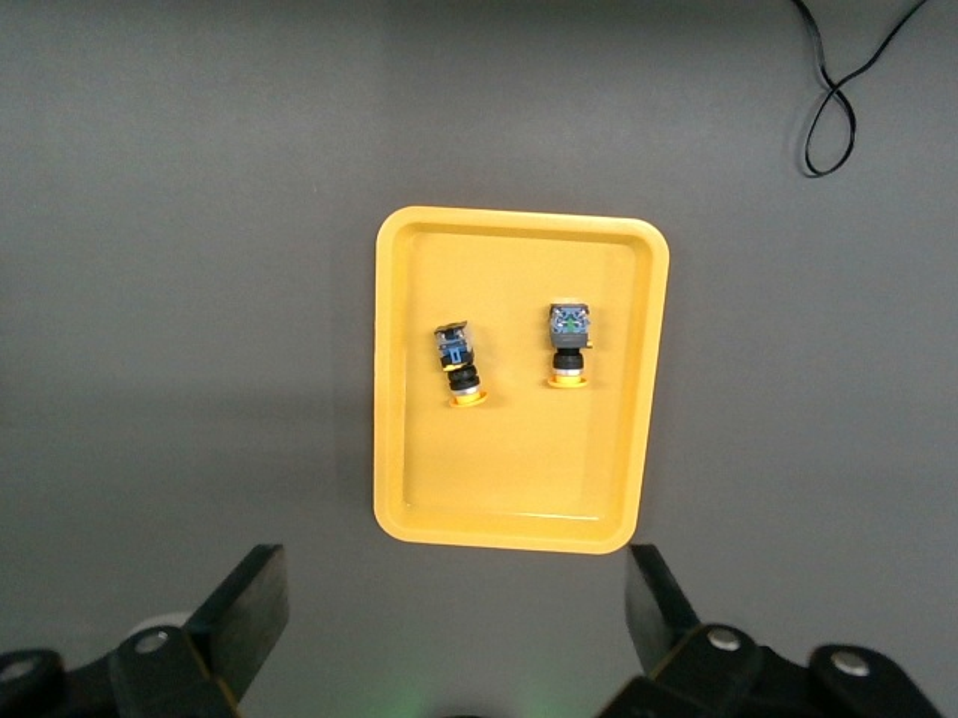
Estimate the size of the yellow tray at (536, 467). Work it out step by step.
True size ≈ 33.2 cm
Edges: (505, 546), (525, 213)
Apparent size = sqrt((525 - 505)^2 + (546 - 213)^2) = 334 px
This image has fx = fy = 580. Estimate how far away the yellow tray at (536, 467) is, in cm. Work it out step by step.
Depth = focal length * true size / apparent size = 580 * 33.2 / 334 = 57.7 cm
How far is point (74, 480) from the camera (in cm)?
62.8
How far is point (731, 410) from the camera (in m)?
0.577
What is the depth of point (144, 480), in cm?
62.4
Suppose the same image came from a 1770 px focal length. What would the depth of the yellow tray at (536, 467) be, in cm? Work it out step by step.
Depth = focal length * true size / apparent size = 1770 * 33.2 / 334 = 175.9 cm
